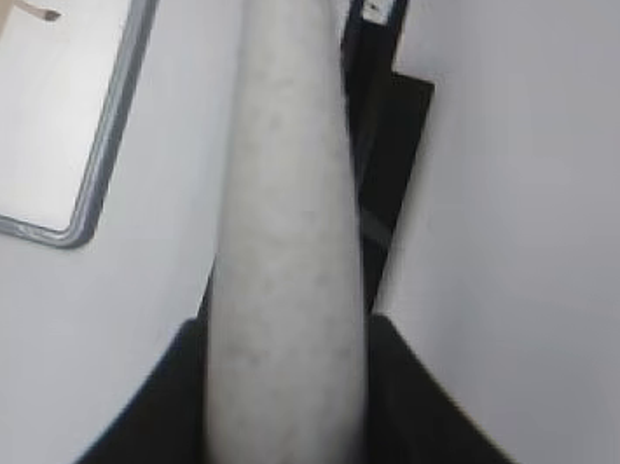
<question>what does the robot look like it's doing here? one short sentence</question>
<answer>It seems to be holding a long pale object over a white surface.</answer>
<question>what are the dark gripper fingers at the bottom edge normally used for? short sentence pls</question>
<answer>They are used for grasping and moving objects.</answer>
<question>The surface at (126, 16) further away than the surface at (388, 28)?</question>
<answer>Yep.</answer>
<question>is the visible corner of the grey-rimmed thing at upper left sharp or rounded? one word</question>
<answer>Rounded</answer>
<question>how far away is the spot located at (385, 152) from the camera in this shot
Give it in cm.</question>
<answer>41.2 cm.</answer>
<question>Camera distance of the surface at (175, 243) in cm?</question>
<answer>41.3 cm.</answer>
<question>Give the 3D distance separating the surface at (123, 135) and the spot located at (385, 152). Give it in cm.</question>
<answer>12.7 cm.</answer>
